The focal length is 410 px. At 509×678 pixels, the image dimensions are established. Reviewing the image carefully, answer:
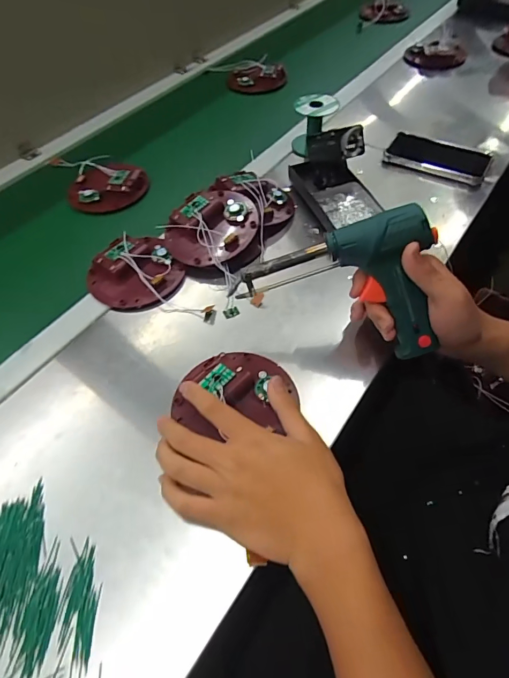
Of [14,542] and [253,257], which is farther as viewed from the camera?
[253,257]

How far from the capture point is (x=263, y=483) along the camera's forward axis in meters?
0.31

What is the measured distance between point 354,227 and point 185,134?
0.55 m

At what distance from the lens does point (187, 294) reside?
1.595ft

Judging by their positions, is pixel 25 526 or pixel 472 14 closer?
pixel 25 526

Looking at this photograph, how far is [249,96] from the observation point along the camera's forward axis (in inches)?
31.53

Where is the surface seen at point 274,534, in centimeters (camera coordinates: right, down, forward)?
(1.5, 14.6, 30.3)

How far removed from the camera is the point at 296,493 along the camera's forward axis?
305 millimetres

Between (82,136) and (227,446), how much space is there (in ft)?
2.26

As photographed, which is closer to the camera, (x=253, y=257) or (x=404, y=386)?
(x=253, y=257)

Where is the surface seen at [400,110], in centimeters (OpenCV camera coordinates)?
(32.6, -51.2, 90.6)

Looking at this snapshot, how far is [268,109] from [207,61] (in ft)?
0.72

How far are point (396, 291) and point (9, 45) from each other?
950 millimetres

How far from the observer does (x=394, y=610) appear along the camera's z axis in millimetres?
272

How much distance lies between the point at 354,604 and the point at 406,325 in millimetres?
240

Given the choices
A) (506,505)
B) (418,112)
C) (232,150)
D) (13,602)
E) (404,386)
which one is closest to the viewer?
(506,505)

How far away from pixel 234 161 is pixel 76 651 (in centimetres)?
86.3

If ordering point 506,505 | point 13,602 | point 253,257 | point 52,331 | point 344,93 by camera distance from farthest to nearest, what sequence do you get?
point 344,93 → point 253,257 → point 52,331 → point 13,602 → point 506,505

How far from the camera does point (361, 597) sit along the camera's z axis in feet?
0.91

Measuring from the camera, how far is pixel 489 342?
0.38 metres

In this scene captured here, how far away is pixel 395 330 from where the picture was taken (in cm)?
39.5

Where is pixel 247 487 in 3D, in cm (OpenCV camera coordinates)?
(-0.5, 11.5, 31.4)

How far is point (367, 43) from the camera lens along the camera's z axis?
0.97 m
